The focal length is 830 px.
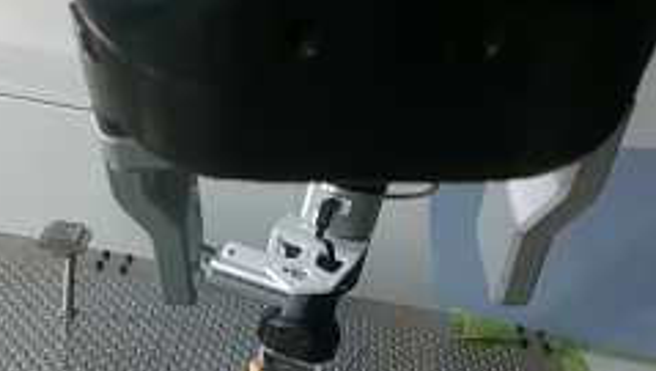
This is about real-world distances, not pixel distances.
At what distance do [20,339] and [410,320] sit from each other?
0.46m

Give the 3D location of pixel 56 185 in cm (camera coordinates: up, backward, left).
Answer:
(0.0, -149.8, 49.4)

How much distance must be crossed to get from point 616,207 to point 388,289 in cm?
40.0

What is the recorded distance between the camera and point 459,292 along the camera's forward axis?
1.16 meters

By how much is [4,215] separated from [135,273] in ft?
2.08

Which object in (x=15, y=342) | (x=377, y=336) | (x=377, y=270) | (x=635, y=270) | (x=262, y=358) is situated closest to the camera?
(x=262, y=358)

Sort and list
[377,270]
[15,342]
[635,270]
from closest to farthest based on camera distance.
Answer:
[15,342], [635,270], [377,270]

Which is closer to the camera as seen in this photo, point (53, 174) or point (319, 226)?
point (319, 226)

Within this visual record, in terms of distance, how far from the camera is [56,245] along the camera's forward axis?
816mm

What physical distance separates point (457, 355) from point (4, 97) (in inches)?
36.33

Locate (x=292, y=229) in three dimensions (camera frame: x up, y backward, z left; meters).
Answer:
(-0.036, -0.676, 0.029)

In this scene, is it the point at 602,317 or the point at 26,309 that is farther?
the point at 602,317

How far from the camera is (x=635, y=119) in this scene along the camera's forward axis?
163.6cm

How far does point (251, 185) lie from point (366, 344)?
60.3 centimetres

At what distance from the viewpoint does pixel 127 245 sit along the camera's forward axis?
5.041 feet

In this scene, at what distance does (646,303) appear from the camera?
1.15 metres

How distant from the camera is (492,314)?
1.10 meters

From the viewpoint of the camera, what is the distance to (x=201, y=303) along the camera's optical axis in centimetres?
96.9

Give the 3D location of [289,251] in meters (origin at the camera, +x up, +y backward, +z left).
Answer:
(-0.052, -0.661, 0.031)

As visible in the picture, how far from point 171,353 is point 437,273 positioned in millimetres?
464

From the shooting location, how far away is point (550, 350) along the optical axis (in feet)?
3.35

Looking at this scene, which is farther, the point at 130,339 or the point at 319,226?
the point at 130,339

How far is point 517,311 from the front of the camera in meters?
1.10
